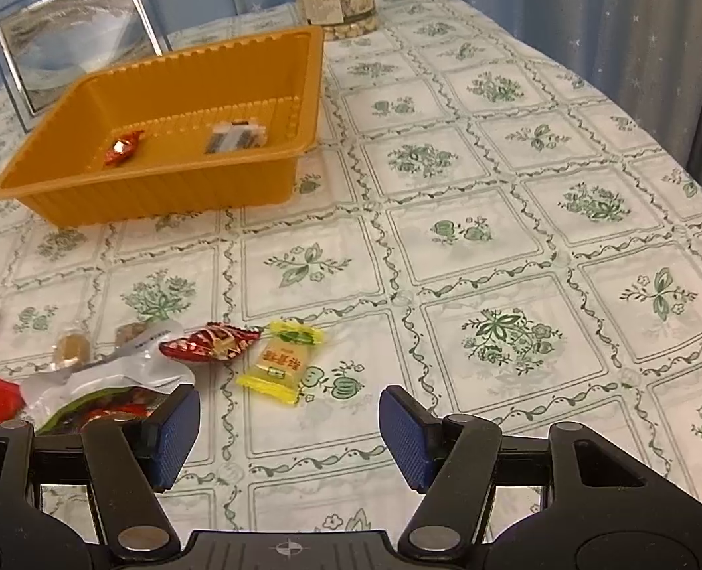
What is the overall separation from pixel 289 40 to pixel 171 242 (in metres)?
0.225

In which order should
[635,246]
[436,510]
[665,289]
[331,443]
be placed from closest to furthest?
[436,510], [331,443], [665,289], [635,246]

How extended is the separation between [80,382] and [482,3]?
38.09 inches

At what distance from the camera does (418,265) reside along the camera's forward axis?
296mm

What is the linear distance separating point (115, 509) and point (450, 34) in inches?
23.24

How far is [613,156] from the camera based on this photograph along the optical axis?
346 millimetres

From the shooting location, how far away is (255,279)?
1.000 feet

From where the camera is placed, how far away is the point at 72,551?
4.8cm

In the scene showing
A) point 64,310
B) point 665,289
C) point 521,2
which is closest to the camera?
point 665,289

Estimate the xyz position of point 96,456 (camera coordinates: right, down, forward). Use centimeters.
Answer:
(-4.2, 3.0, 7.2)

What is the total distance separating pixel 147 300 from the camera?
0.304 metres

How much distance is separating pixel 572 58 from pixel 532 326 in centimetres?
84.5

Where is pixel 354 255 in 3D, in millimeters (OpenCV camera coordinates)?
(3, -18, 309)

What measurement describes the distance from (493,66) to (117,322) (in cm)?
41.3

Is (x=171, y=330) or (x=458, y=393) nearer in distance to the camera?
(x=458, y=393)

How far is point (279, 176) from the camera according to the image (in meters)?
0.327

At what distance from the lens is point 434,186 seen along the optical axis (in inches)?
13.67

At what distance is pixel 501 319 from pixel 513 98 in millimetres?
252

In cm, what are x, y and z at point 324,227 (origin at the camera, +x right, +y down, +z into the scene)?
(-1.7, -3.8, 33.1)

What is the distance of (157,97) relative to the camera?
454 mm

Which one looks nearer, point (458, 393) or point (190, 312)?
point (458, 393)

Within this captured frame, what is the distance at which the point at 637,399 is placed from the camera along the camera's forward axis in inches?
8.45

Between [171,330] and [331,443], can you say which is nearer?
[331,443]
